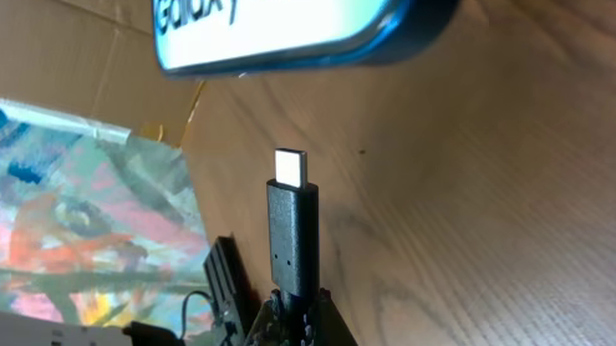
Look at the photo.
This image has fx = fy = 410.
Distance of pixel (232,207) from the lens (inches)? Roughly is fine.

Looks like 23 inches.

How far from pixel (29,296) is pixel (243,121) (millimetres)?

roughly 771 millimetres

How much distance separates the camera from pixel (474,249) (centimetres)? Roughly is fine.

Its depth is about 28 centimetres.

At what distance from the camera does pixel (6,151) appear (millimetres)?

720 millimetres.

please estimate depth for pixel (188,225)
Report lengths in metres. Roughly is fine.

0.99 metres from the camera.

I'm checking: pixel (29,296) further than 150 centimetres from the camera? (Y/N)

N

